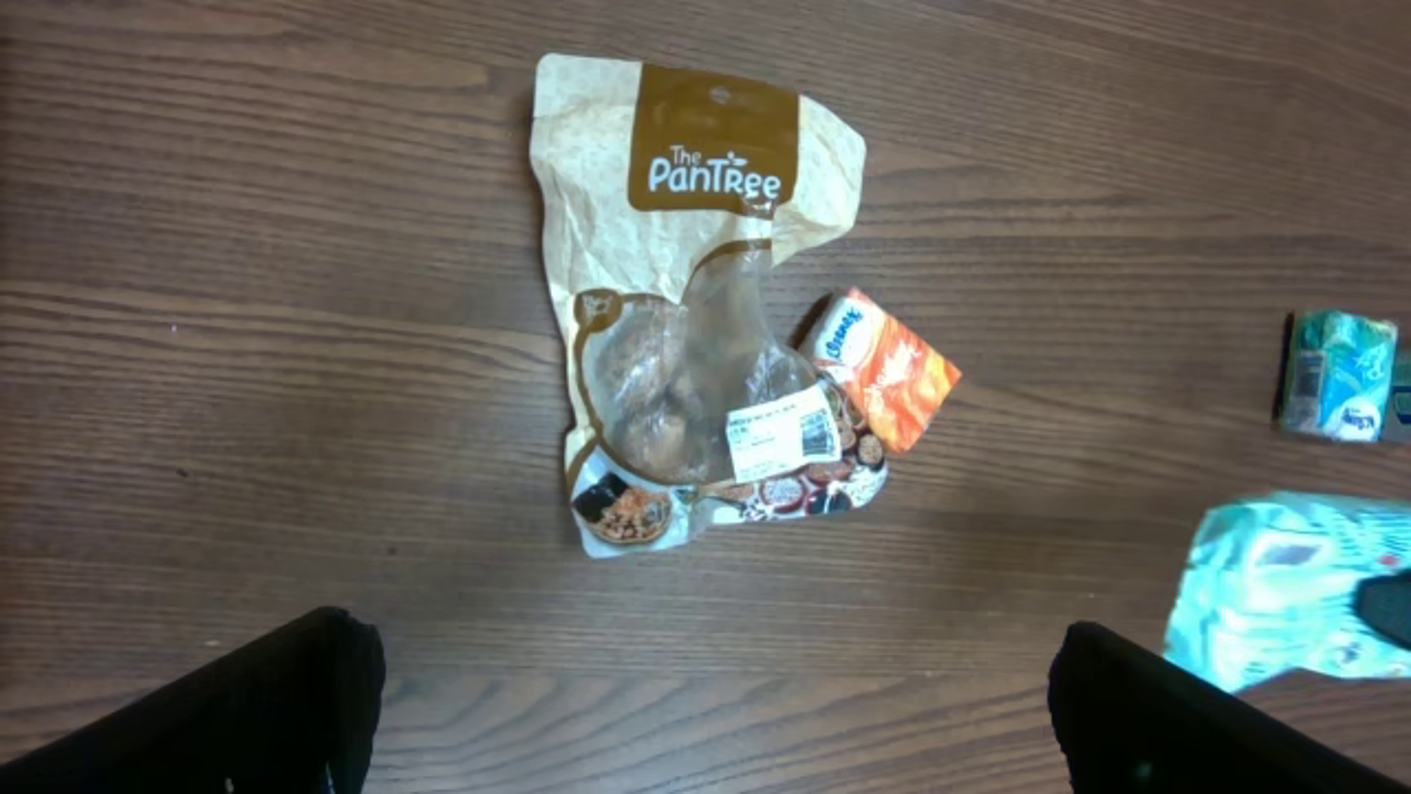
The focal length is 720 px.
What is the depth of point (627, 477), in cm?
32.0
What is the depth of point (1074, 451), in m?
0.409
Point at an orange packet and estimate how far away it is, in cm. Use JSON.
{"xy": [894, 376], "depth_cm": 35.0}
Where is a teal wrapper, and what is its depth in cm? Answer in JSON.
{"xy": [1339, 342], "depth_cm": 42.2}
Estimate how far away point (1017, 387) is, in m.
0.400
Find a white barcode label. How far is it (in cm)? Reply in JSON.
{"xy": [781, 433], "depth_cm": 30.8}
